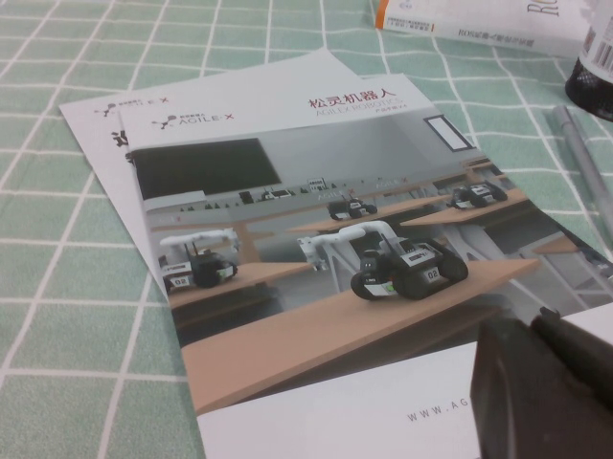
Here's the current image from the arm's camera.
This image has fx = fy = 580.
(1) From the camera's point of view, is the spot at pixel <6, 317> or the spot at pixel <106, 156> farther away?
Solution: Between the spot at pixel <106, 156> and the spot at pixel <6, 317>, the more distant from the lens is the spot at pixel <106, 156>.
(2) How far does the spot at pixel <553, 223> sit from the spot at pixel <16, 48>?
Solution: Taking depth into account, the spot at pixel <16, 48> and the spot at pixel <553, 223> are 42.1 cm apart.
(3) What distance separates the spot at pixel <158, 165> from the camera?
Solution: Looking through the camera, the spot at pixel <158, 165> is about 35.2 cm away.
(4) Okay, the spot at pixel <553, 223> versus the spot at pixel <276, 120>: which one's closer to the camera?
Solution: The spot at pixel <553, 223> and the spot at pixel <276, 120> differ in depth, and the closer of them is the spot at pixel <553, 223>.
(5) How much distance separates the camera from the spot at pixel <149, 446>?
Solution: The image puts the spot at pixel <149, 446> at a depth of 22.4 cm.
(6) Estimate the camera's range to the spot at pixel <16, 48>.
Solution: The spot at pixel <16, 48> sits 47.0 cm from the camera.
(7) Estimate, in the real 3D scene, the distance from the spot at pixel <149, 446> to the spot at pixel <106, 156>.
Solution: A string stretched from the spot at pixel <149, 446> to the spot at pixel <106, 156> would measure 20.3 cm.
